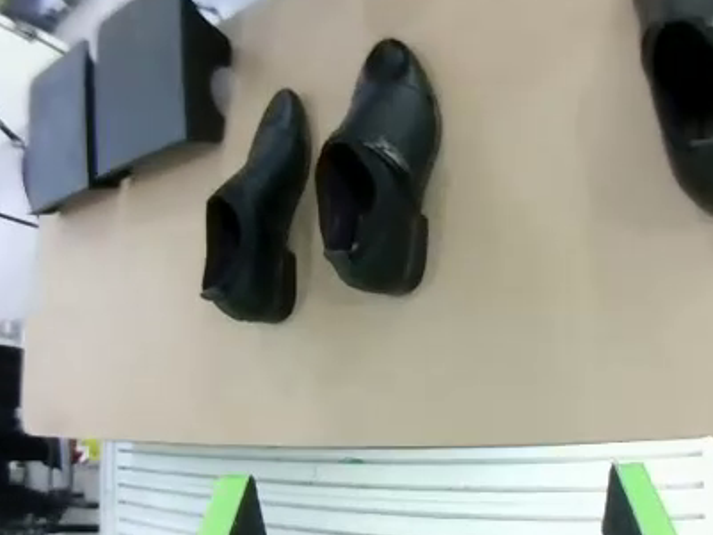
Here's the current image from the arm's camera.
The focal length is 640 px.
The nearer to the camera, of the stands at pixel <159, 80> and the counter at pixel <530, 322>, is the counter.
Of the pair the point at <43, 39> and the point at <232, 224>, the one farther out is the point at <43, 39>.
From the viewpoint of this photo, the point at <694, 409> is 428 millimetres away.
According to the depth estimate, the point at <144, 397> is 819 millimetres from the camera.
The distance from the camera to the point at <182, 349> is 791 millimetres.
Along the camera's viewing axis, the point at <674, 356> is 446 millimetres out.
